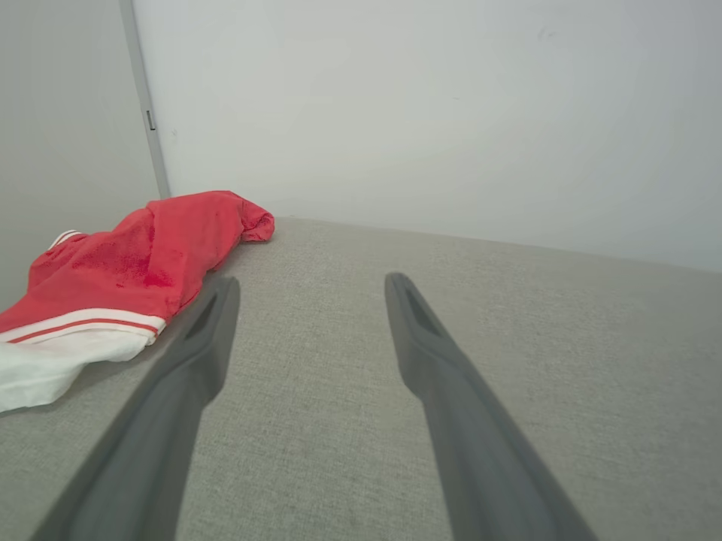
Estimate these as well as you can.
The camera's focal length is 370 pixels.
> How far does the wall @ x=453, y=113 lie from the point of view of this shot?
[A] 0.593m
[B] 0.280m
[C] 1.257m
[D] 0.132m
A
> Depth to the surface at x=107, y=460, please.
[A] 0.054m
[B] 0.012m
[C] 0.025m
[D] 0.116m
A
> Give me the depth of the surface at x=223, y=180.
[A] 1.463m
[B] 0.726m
B
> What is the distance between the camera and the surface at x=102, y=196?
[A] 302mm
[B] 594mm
B
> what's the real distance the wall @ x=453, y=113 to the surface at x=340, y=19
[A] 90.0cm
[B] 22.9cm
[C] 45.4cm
B
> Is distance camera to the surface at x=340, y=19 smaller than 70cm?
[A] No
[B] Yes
B
